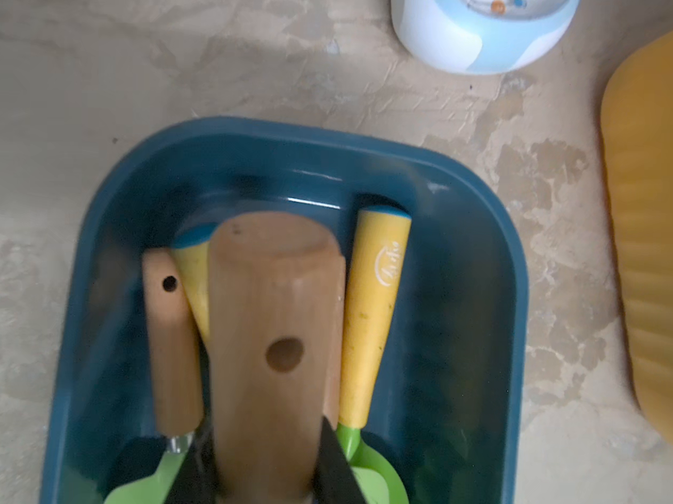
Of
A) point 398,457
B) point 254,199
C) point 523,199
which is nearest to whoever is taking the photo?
point 254,199

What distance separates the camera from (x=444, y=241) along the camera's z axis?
0.583ft

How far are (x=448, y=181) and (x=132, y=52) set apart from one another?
0.159 meters

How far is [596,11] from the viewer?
0.241 metres

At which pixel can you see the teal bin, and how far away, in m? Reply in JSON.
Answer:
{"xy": [467, 335], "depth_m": 0.171}

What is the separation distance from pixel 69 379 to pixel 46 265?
0.275 ft

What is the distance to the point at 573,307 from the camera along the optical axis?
0.783 ft

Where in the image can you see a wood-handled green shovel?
[276,319]

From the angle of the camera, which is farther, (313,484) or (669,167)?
(669,167)

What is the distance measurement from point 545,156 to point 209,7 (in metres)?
0.204

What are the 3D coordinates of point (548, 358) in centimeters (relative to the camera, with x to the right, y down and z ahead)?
(11.7, 5.6, 23.3)

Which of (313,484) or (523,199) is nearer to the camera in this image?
(313,484)

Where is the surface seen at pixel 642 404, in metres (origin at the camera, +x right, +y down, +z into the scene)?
(0.169, 0.080, 0.244)

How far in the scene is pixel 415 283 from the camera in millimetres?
201

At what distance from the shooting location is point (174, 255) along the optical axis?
0.460 ft

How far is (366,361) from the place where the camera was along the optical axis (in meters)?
0.177

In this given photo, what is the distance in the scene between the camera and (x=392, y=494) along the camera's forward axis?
7.28 inches

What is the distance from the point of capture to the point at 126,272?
0.134 meters

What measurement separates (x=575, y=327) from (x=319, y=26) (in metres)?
0.217
